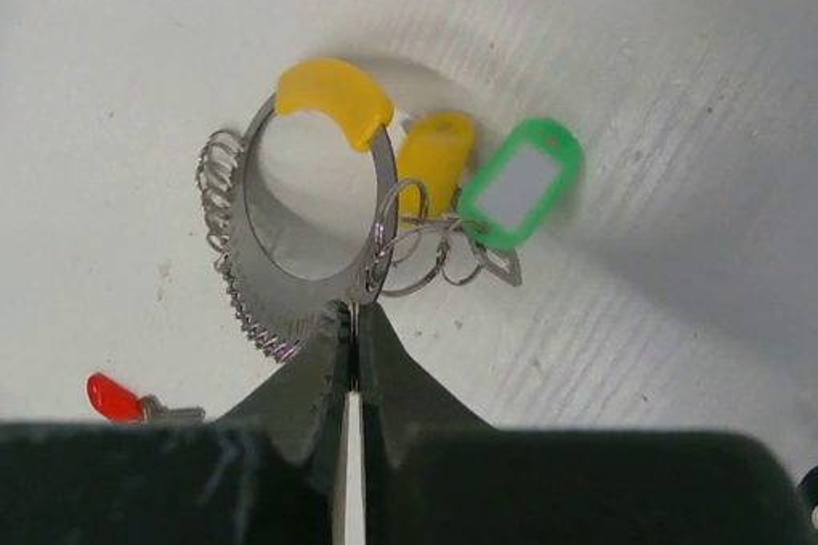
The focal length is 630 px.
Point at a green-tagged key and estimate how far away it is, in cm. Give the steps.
Pixel: (507, 199)
Endpoints: (475, 238), (567, 129)
Size in the image = sqrt((567 - 475)**2 + (238 - 129)**2) = 143 px
True size ~ 4.2 cm
Distance = focal length * true size / size in the image = 630 * 4.2 / 143 = 18.5 cm
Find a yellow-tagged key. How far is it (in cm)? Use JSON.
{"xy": [440, 143], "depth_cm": 19.3}
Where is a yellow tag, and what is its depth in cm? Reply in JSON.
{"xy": [332, 87], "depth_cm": 20.3}
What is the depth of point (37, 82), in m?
0.34
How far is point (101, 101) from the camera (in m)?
0.31
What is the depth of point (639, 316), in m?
0.18
